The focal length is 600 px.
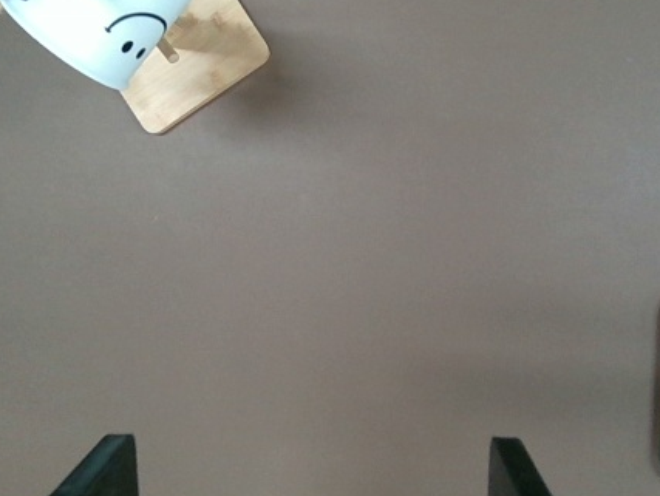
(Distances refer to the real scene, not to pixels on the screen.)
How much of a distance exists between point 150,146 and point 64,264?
165 mm

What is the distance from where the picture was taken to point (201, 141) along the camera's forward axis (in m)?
0.654

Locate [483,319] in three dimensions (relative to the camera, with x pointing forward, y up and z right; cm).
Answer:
(64.2, -7.7, 16.5)

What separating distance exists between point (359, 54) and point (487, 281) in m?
0.279

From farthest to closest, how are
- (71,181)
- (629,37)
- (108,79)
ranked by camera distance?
(71,181)
(629,37)
(108,79)

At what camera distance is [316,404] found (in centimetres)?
66.3

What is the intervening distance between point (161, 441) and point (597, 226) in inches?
21.02

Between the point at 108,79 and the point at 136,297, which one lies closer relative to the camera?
the point at 108,79

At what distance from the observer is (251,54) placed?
0.634 m

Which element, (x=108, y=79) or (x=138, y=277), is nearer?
(x=108, y=79)

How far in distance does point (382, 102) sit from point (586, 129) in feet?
0.713

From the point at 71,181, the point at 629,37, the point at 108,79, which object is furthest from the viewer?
the point at 71,181

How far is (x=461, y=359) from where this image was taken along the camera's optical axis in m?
0.647

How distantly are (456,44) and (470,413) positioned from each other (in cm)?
39.8

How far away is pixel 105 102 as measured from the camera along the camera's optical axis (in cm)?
65.9

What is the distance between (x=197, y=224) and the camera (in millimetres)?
660

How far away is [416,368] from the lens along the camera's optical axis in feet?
2.139

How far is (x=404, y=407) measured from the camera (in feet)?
2.152

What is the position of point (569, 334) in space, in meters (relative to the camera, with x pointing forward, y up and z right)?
(0.636, -0.093, 0.258)

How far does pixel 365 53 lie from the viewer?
24.92 inches

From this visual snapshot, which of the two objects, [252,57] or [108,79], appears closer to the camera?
[108,79]

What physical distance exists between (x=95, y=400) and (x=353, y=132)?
0.416 meters

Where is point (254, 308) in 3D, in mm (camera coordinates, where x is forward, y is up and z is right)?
(662, -66, -83)
